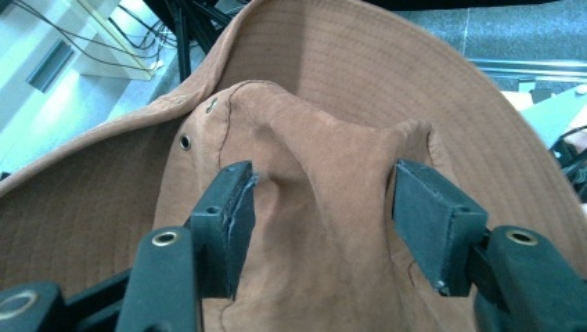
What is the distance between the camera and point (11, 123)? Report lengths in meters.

1.07 meters.

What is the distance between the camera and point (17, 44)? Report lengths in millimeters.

1015 millimeters.

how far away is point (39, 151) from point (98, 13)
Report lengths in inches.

32 inches.

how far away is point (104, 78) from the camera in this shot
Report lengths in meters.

1.64 meters.

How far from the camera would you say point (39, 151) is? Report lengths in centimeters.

152 centimeters.

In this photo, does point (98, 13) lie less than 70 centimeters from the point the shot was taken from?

No.

